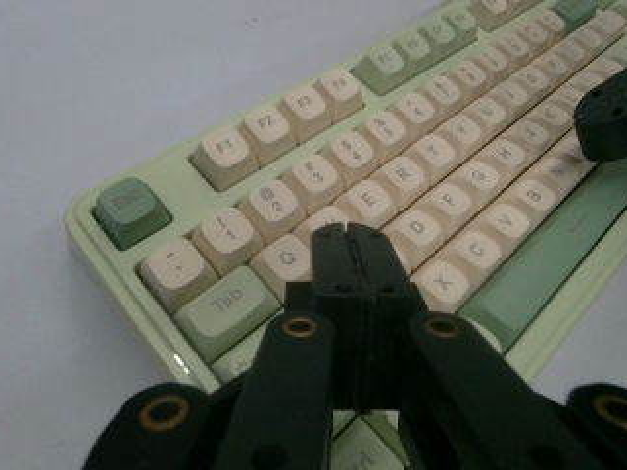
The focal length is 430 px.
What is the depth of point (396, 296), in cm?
7.5
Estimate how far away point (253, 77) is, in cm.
23.1
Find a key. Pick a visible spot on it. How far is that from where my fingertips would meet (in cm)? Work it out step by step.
Where the fingertips would meet: pixel (336, 263), depth: about 11.4 cm
Key: pixel (177, 273), depth: about 12.6 cm
Ahead = object depth - fingertip depth = 12.6 - 11.4 = 1.2 cm
Right of the fingertips: about -4.6 cm
Down from the fingertips: about 0.4 cm
Total distance = sqrt(ahead^2 + right^2 + down^2) = sqrt(1.2^2 + (-4.6)^2 + 0.4^2) = 4.8 cm
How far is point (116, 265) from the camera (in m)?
0.132
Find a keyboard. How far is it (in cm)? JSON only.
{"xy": [416, 143], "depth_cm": 16.8}
